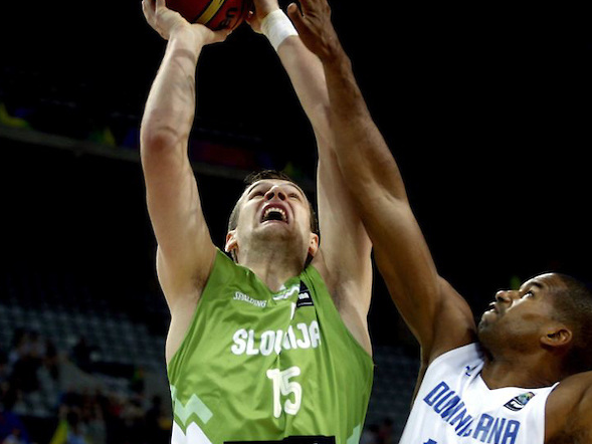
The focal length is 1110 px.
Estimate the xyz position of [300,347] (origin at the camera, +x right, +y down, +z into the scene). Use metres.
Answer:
(0.01, 0.36, 3.23)

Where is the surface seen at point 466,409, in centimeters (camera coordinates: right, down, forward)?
(50, 55, 321)

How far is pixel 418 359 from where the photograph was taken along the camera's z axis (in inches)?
786

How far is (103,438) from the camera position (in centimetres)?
1400

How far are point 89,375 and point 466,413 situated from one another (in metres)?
13.1

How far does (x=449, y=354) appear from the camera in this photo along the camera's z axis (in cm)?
343

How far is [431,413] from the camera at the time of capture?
3271 mm

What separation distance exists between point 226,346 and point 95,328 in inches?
578

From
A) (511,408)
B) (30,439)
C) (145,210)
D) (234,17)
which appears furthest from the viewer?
(145,210)

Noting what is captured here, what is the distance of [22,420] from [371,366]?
10693mm

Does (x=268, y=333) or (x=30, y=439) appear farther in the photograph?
(x=30, y=439)

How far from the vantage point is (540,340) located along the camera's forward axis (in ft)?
10.9

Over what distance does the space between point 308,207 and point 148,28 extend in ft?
48.1

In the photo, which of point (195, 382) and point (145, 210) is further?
point (145, 210)

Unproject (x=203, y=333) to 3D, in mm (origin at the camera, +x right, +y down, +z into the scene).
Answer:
(-271, 326, 3284)

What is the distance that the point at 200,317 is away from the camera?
10.8 feet

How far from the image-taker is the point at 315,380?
3166mm

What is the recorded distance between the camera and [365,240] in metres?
3.59

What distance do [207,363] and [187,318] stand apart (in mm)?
183

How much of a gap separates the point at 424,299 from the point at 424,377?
0.24 metres

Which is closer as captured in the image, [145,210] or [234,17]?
[234,17]

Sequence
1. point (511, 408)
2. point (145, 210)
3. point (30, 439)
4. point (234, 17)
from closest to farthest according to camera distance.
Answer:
1. point (511, 408)
2. point (234, 17)
3. point (30, 439)
4. point (145, 210)

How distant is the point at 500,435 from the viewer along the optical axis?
3085 millimetres
